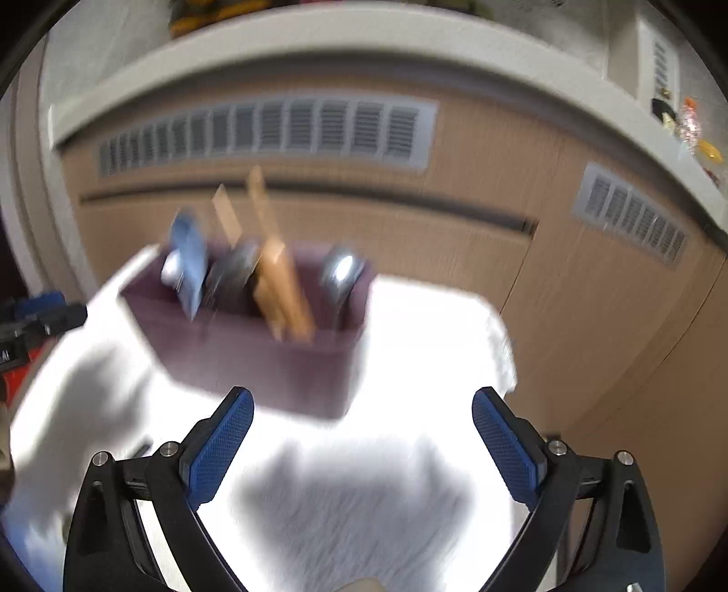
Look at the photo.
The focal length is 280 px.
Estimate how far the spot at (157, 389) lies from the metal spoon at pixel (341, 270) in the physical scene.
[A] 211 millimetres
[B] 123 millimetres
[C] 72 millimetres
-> A
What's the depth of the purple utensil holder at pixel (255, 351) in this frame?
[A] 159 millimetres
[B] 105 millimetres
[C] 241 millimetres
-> A
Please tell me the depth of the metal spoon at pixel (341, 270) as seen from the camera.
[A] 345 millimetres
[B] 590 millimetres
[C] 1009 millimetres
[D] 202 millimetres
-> D
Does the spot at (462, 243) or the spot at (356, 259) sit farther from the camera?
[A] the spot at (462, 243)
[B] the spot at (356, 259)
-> A
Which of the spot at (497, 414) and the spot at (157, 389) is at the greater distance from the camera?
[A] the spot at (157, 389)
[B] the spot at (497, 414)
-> A
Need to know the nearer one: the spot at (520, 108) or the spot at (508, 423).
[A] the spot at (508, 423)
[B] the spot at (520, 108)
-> A
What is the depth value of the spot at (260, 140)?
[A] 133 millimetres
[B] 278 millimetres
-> B
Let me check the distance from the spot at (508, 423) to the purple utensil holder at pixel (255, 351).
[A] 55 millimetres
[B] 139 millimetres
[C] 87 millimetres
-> B
